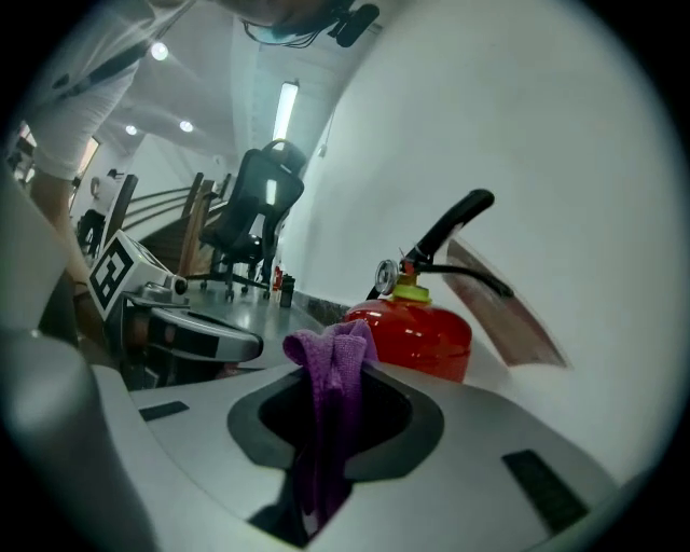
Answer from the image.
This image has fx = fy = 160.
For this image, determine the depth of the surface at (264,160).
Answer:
807 millimeters
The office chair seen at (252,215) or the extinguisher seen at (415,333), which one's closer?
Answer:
the extinguisher
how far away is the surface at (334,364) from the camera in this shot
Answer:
93 millimeters
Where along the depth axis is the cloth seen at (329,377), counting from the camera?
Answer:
90 millimeters
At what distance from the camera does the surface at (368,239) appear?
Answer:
382 millimeters
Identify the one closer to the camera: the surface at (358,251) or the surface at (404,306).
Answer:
the surface at (404,306)
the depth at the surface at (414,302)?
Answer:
133 millimeters
